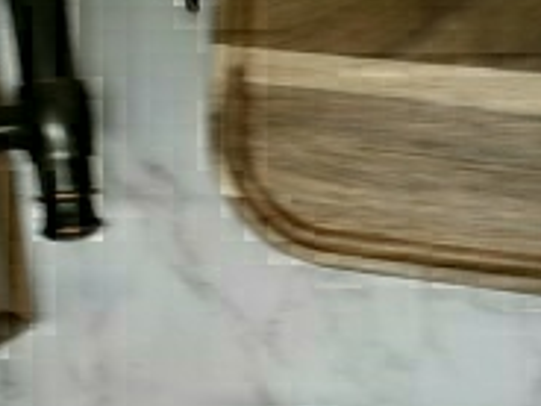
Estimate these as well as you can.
Judging by eye, the point at (427, 210) is 380 mm from the camera.
The point at (451, 75) lies at roughly 374 mm from the camera.
The distance between the lens and the point at (277, 201) is 385 mm.
Measured from the camera, the point at (316, 16) is 378 mm away.
From the lens, the point at (448, 30) is about 373 mm away.
